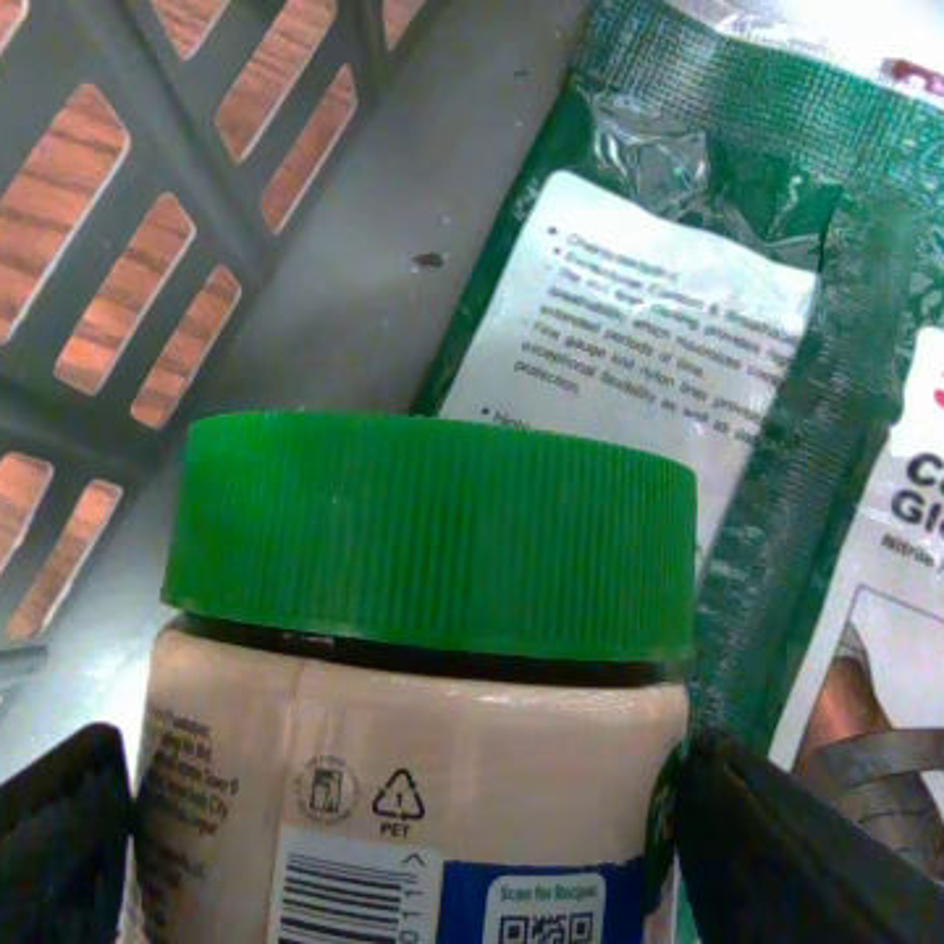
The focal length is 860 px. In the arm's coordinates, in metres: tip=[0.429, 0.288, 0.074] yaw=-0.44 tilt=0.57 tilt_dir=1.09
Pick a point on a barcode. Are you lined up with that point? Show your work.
Barcode: at (355, 892)
Where the gripper would land: (386, 775)
Error right in the picture ≈ -0.003 m
Error up in the picture ≈ -0.005 m
Picture right, in the arm's axes = (cos(yaw), sin(yaw)) = (cos(-0.44), sin(-0.44)) = (0.905, -0.426)
Picture up, in the arm's axes = (-sin(yaw), cos(yaw)) = (0.426, 0.905)
Move = error right · picture right + error up · picture up = -0.003 · (0.905, -0.426) + (-0.005) · (0.426, 0.905) = (-0.005, -0.003) m
New position = tip + move = (0.429, 0.288) + (-0.005, -0.003) = (0.424, 0.285) m
Length of the move = √((-0.005)² + (-0.003)²) = 0.006 m
Lined up (within 0.02 m)? 0.006 < 0.02, so yes
